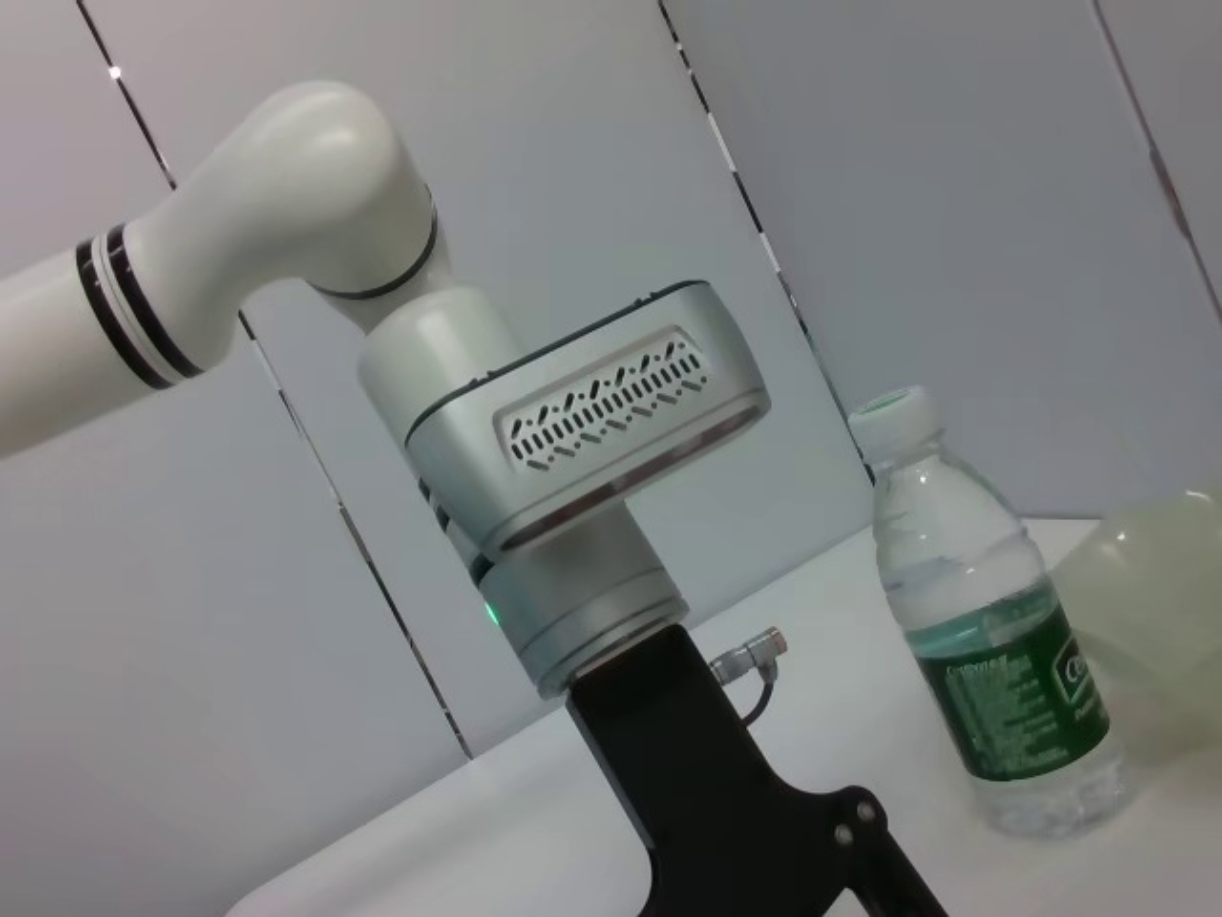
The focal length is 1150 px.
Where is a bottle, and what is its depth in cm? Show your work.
Location: (978, 660)
Opposite edges: (882, 398), (1079, 831)
Size in the image = √((1079 - 882)² + (831 - 398)²) = 476 px
Actual size ≈ 18.0 cm
Depth = focal length × actual size / size in the image = 1150 × 18.0 / 476 = 43.5 cm
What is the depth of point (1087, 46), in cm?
59.8
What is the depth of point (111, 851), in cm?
80.2
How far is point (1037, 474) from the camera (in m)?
0.791
